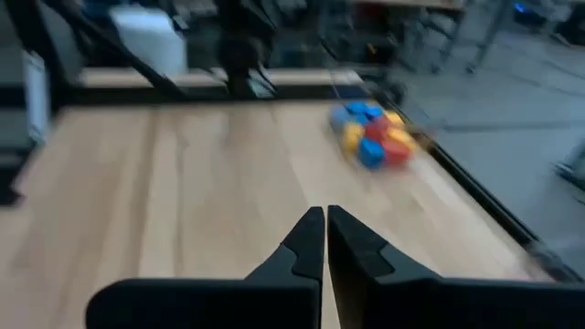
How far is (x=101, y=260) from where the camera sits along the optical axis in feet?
1.168

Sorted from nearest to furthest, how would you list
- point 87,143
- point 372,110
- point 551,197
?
point 87,143 → point 372,110 → point 551,197

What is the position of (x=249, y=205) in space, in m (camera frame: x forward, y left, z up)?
(0.455, 0.068, -0.060)

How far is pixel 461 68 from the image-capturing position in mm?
3790

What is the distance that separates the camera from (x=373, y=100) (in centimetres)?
78.6

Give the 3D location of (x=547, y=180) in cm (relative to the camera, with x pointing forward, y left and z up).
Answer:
(210.3, -181.2, -10.3)

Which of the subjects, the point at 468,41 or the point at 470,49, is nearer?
the point at 468,41

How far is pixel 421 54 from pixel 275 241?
13.379 feet

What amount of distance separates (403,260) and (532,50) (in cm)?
632.5

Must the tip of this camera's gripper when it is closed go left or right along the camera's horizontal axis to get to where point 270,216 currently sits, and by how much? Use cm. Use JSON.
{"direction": "left", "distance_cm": 4.6}

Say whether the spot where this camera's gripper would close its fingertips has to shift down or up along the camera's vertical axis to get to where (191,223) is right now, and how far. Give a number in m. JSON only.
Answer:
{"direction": "down", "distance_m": 0.062}

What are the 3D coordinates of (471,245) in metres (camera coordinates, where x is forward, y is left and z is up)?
(0.442, -0.266, -0.119)

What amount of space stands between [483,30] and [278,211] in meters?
4.393

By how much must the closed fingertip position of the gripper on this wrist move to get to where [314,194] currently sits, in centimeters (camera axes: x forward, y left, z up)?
(38.0, -2.3, -2.8)

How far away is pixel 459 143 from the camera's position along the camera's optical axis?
2.364 metres

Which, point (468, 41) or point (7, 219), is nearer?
point (7, 219)

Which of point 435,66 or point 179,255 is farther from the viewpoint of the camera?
point 435,66

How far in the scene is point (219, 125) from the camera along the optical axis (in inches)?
24.32

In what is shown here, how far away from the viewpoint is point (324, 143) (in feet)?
1.992

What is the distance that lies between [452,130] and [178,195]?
2603 millimetres

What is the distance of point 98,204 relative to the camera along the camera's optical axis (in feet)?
1.382

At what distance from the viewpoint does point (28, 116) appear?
524mm

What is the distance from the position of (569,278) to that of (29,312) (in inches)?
25.65

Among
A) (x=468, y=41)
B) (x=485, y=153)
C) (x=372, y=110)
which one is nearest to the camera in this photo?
(x=372, y=110)

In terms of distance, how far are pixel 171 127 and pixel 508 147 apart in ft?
8.856

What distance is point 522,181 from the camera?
206.1cm

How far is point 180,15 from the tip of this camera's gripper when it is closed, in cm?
33.4
